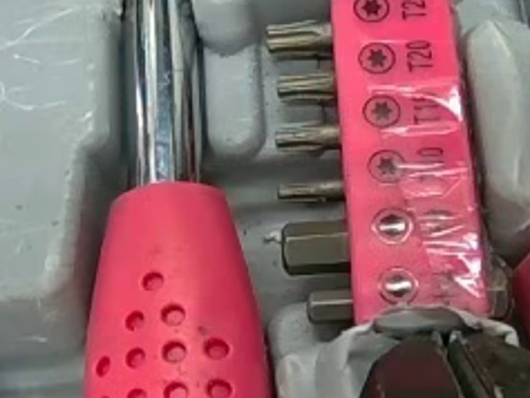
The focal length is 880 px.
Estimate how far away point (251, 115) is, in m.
0.12
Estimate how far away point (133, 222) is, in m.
0.10
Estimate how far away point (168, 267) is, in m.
0.10
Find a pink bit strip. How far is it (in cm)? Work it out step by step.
Position in the image: (405, 115)
Endpoints: (340, 157), (471, 147)
Size in the image = sqrt((471 - 340)^2 + (157 - 147)^2) = 131 px
True size: about 1.7 cm
Distance = focal length * true size / size in the image = 880 * 1.7 / 131 = 11.4 cm
